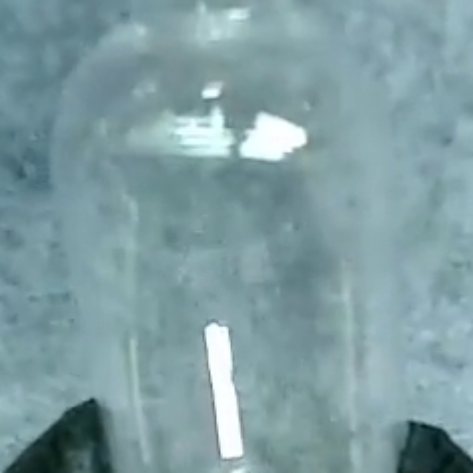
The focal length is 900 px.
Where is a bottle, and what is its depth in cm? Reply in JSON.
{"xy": [223, 189], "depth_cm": 11.8}
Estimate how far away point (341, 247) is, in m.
0.122
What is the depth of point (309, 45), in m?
0.115
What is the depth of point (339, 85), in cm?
11.7
